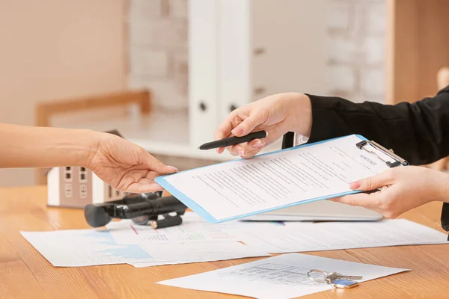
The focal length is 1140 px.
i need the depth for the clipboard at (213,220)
Approximately 4.7 feet
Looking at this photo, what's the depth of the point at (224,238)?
Approximately 5.4 feet
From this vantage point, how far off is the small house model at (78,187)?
Approximately 6.0 feet
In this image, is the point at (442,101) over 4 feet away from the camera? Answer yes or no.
Yes
